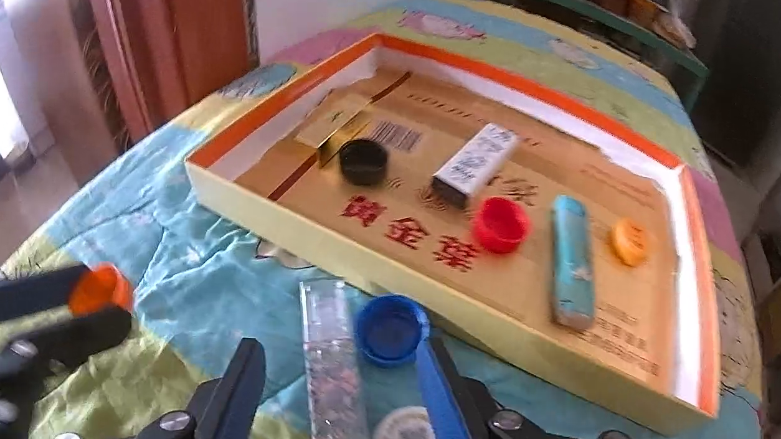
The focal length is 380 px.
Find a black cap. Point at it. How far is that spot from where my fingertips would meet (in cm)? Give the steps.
Where the fingertips would meet: at (347, 353), depth: about 12.9 cm
Black cap: at (362, 156), depth: about 22.1 cm
Ahead = object depth - fingertip depth = 22.1 - 12.9 = 9.2 cm
Right of the fingertips: about 1.0 cm
Down from the fingertips: about -9.0 cm
Straight-line distance = sqrt(ahead^2 + right^2 + down^2) = sqrt(9.2^2 + 1.0^2 + (-9.0)^2) = 12.9 cm
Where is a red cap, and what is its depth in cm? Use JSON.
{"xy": [501, 224], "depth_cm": 20.0}
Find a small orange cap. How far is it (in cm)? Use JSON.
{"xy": [103, 286], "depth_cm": 13.7}
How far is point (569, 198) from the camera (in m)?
0.201
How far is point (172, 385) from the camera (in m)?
0.146
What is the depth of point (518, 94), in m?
0.279
